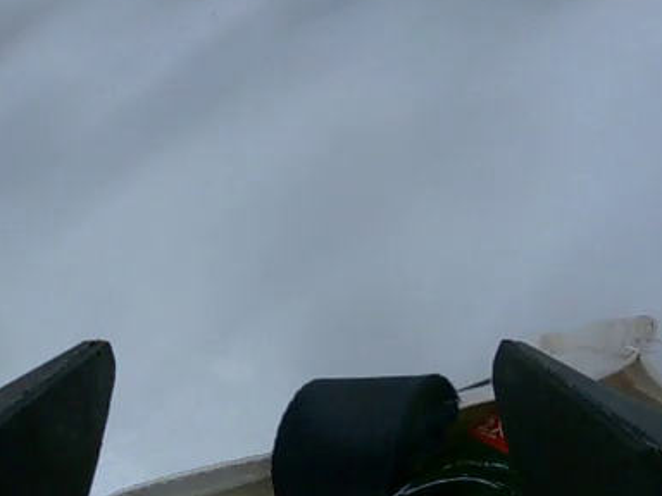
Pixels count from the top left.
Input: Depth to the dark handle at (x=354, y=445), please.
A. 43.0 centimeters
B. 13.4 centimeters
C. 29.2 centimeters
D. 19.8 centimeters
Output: D.
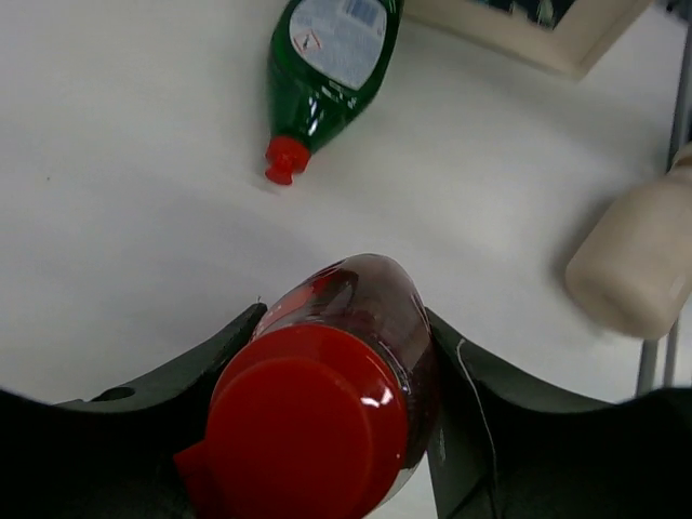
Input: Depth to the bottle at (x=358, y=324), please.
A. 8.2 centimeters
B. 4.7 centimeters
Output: A.
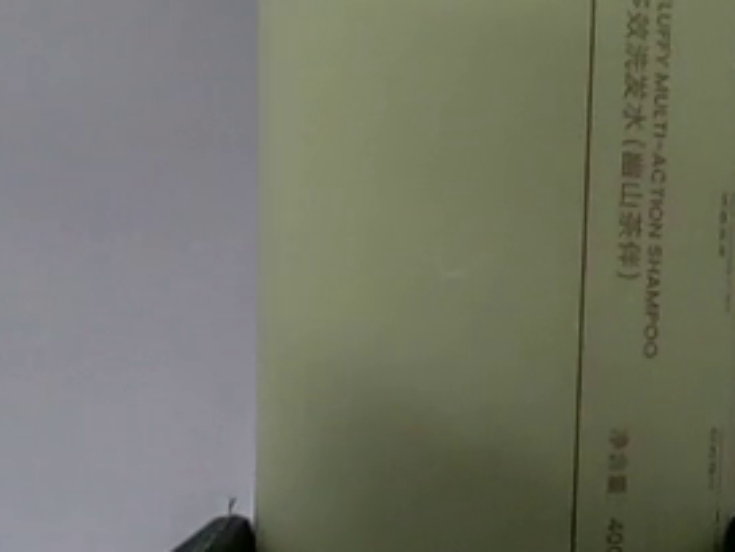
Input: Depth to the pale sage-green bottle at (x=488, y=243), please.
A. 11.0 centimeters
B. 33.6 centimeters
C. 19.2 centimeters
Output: A.
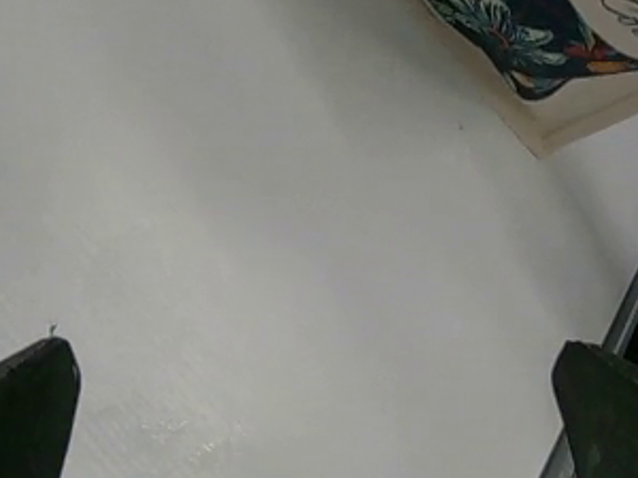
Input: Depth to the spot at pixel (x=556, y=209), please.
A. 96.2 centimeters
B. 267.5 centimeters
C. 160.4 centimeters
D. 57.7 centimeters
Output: D.
